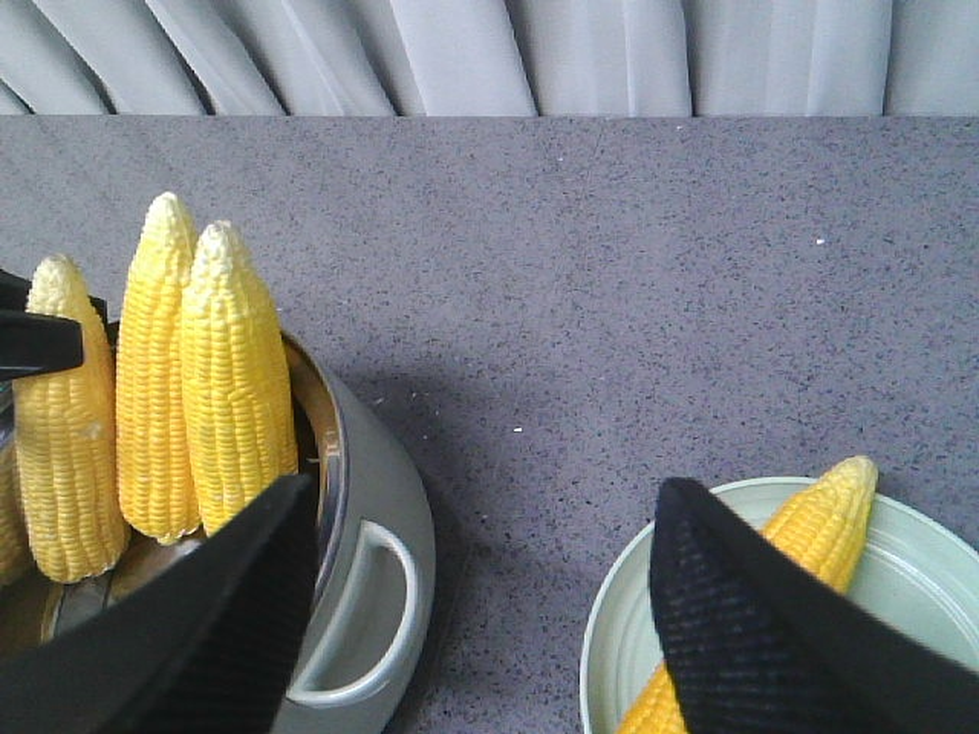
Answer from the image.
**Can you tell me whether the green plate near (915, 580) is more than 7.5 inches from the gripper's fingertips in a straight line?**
yep

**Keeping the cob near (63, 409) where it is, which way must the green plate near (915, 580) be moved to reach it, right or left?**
left

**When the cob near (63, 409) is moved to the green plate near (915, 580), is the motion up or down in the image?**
down

